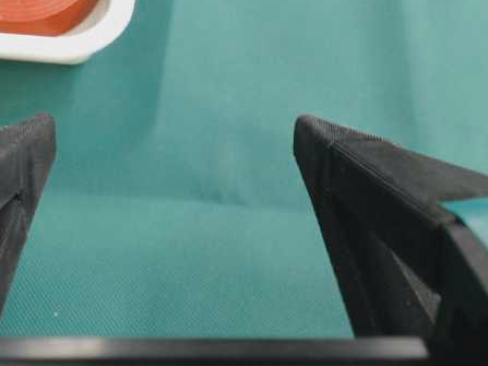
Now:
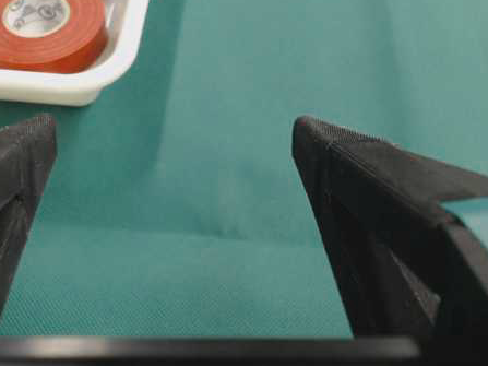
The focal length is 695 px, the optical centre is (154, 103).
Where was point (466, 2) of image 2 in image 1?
out of view
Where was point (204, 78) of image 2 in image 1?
[203, 31]
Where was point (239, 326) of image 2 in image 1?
[239, 295]
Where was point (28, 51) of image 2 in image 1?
[20, 7]
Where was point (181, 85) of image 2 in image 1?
[179, 40]
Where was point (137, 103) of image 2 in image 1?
[133, 60]
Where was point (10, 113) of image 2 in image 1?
[3, 72]
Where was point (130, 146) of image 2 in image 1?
[127, 107]
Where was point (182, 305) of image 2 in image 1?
[182, 274]
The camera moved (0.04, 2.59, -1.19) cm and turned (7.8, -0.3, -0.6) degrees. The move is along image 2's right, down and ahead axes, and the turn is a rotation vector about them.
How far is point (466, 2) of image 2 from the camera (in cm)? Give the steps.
Match in image 1: out of view, so can't triangulate
Depth ~ 40.5 cm
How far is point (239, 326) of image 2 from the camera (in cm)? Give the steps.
Match in image 1: (239, 295)
Lens distortion: small
Without the rotation = (239, 295) rotated by (-7.8, 0.3, 0.6) degrees = (244, 403)
Disparity in y = 403 - 326 = 77 px
Pixels from centre = 403 - 103 = 300 px
Depth = (focal length * move down - pixels from centre * move ahead) / disparity = (695 * 2.59 - 300 * (-1.19)) / 77 = (1800.05 - (-357)) / 77 = 2157.05 / 77 = 28.0 cm
